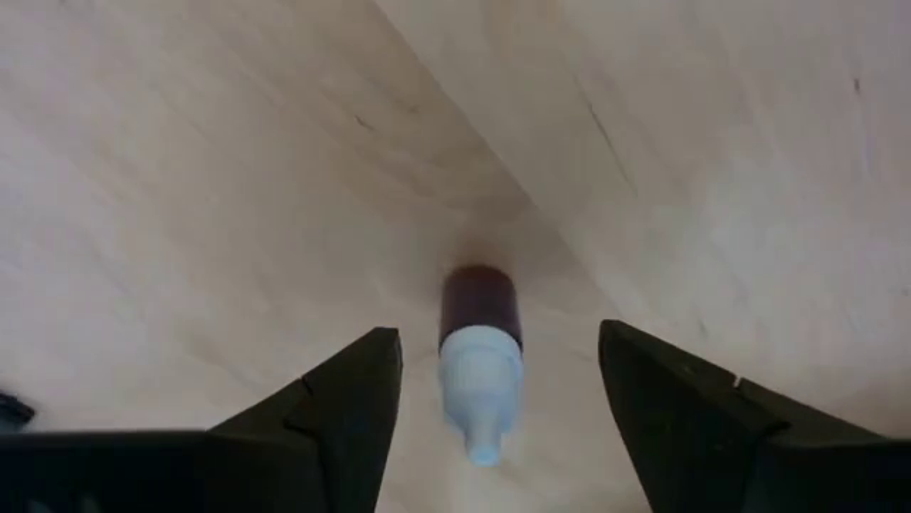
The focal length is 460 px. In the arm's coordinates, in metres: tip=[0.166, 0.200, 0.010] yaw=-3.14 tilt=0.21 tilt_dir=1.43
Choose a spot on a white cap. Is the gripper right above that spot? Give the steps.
White cap: at (478, 354)
Where the gripper would land: (502, 336)
Gap right in the picture: about -0.006 m
Gap up in the picture: about 0.006 m (measured parallel to the ground, though from here the point appears below the landing spot)
Picture right, in the arm's axes = (cos(yaw), sin(yaw)) = (cos(-3.14), sin(-3.14)) = (-1.000, -0.002)
Picture up, in the arm's axes = (-sin(yaw), cos(yaw)) = (0.002, -1.000)
Move = gap right * picture right + gap up * picture up = -0.006 * (-1.000, -0.002) + 0.006 * (0.002, -1.000) = (0.006, -0.006) m
Target = tip + move = (0.166, 0.200) + (0.006, -0.006) = (0.172, 0.194) m
Distance to move = sqrt(0.006^2 + (-0.006)^2) = 0.008 m
Lined up (within 0.02 m)? 0.008 < 0.02, so yes
